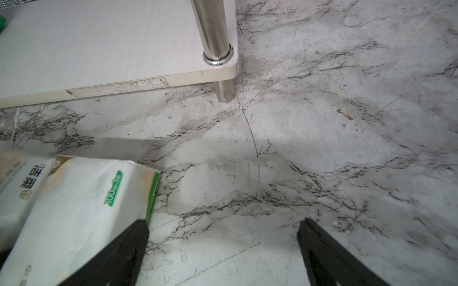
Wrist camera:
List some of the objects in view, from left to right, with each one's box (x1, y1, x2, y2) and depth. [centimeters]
- white tissue pack: [0, 156, 160, 286]; 13.4 cm
- green object: [146, 173, 160, 225]; 18.1 cm

